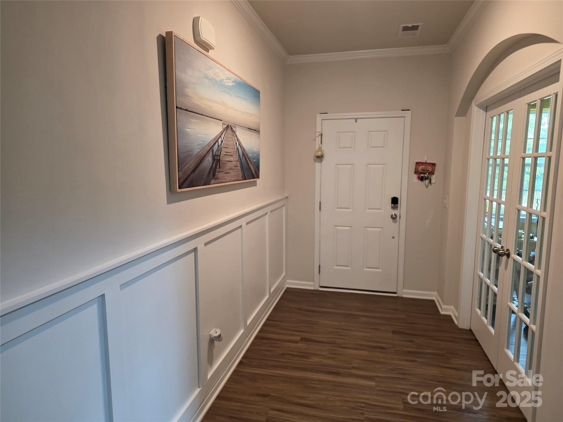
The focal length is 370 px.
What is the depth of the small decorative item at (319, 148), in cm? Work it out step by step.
Edges: (321, 132), (318, 159)
Physical size ≈ 31.2 cm
Size in pixels = √((321 − 318)² + (159 − 132)²) = 27 px
Depth = focal length × physical size ÷ size in pixels = 370 × 31.2 ÷ 27 = 427.6 cm
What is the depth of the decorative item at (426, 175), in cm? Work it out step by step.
Edges: (426, 161), (426, 186)
Physical size ≈ 27.8 cm
Size in pixels = 186 − 161 = 25 px
Depth = focal length × physical size ÷ size in pixels = 370 × 27.8 ÷ 25 = 411.4 cm
